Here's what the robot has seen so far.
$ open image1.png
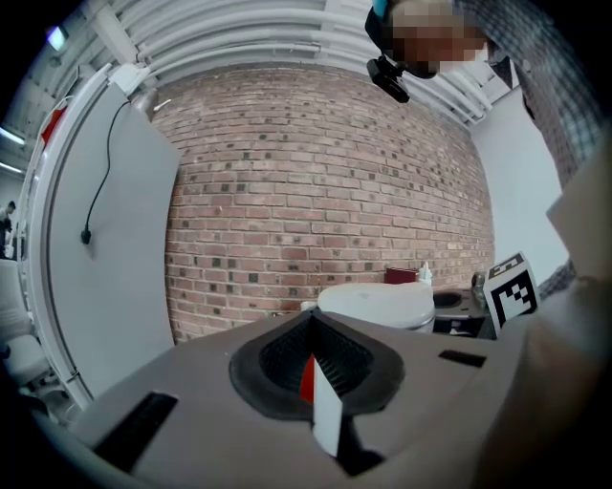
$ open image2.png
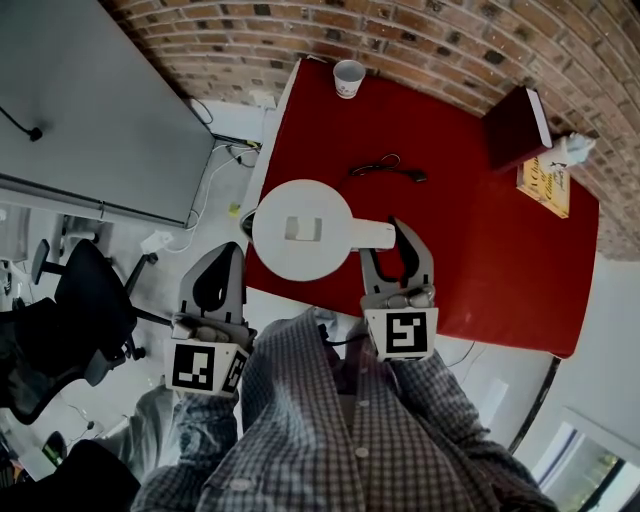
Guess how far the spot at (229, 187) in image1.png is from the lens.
About 60.6 cm.
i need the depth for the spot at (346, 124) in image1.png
About 68.7 cm.
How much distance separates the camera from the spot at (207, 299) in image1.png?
About 57.3 cm.
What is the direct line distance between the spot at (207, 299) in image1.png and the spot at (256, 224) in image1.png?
About 42.8 cm.
